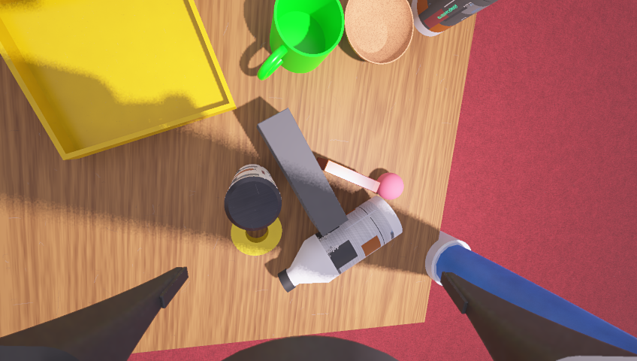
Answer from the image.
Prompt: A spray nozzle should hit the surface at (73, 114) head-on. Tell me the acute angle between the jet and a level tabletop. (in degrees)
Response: 90

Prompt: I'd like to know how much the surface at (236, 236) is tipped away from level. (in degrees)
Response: 0

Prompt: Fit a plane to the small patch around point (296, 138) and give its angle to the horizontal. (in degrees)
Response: 0

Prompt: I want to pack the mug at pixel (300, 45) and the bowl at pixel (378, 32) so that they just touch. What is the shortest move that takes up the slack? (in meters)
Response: 0.02

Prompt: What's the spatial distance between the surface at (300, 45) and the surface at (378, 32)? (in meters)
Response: 0.12

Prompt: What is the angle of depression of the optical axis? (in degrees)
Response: 73

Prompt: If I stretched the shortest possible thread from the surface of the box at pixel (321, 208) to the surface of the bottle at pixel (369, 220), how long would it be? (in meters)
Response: 0.01

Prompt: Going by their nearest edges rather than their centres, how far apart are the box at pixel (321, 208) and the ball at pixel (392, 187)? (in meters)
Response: 0.07

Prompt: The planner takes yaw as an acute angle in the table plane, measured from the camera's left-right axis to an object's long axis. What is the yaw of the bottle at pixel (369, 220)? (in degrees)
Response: 29

